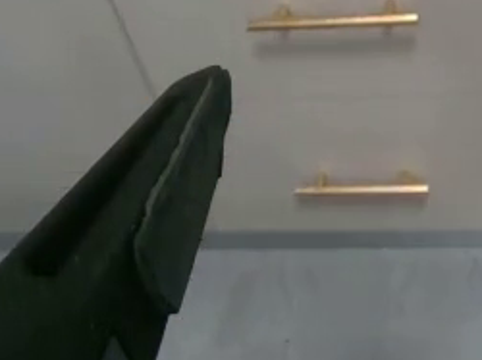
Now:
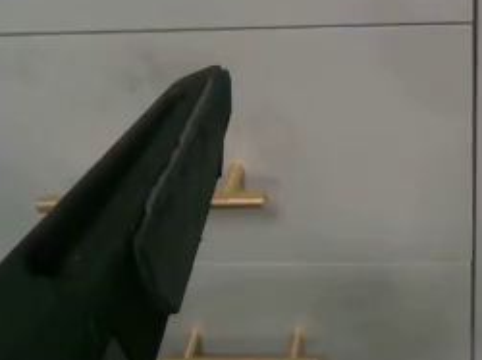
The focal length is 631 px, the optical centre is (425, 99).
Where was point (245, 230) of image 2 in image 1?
[386, 60]
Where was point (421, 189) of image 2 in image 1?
out of view
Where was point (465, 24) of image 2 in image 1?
out of view
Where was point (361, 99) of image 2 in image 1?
out of view
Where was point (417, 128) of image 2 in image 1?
out of view
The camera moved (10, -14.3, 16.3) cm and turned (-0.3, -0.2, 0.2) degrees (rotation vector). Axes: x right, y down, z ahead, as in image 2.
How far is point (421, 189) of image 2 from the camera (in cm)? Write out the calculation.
Match in image 1: out of view, so can't triangulate
Estimated depth: about 47.6 cm
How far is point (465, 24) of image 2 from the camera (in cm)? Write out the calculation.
Match in image 1: out of view, so can't triangulate
Estimated depth: about 36.4 cm
